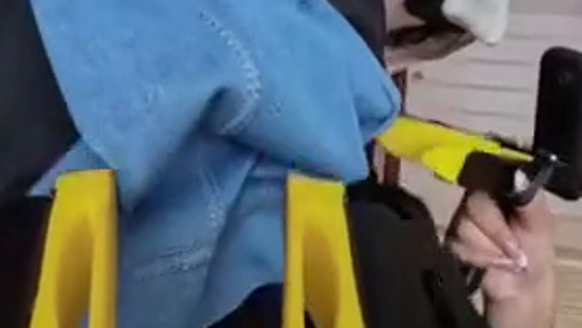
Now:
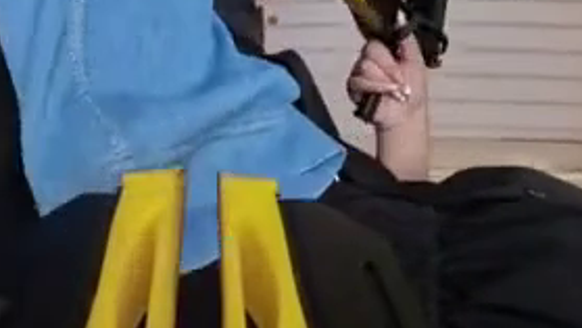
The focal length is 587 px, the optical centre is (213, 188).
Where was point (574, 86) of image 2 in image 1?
out of view
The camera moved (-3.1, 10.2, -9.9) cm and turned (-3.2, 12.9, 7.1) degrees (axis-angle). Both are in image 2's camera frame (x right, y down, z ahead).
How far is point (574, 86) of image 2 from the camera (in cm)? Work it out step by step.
Match in image 1: out of view, so can't triangulate
Depth by eye ≈ 277.1 cm
